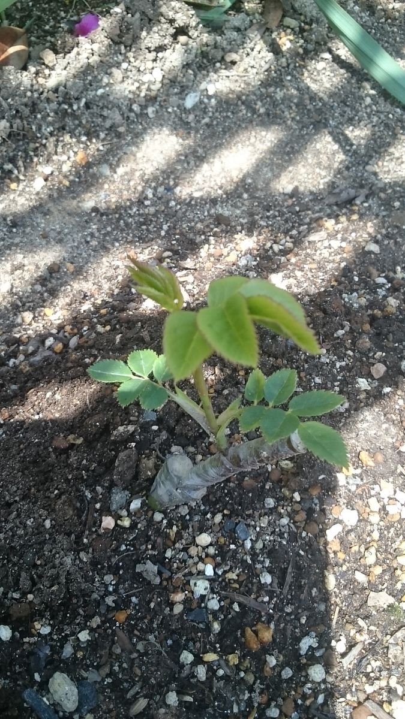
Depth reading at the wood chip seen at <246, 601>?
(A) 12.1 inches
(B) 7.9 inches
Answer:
(A) 12.1 inches
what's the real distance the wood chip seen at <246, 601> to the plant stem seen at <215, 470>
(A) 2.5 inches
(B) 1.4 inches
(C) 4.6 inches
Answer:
(A) 2.5 inches
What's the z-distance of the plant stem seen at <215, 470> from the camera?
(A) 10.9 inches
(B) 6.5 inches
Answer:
(A) 10.9 inches
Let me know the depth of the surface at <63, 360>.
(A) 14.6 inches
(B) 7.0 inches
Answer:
(A) 14.6 inches
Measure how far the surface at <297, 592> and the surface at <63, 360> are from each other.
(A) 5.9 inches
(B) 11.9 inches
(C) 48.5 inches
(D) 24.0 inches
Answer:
(A) 5.9 inches
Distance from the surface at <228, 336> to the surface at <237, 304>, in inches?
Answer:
0.3 inches
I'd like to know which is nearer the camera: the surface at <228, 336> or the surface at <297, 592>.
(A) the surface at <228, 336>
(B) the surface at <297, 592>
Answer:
(A) the surface at <228, 336>
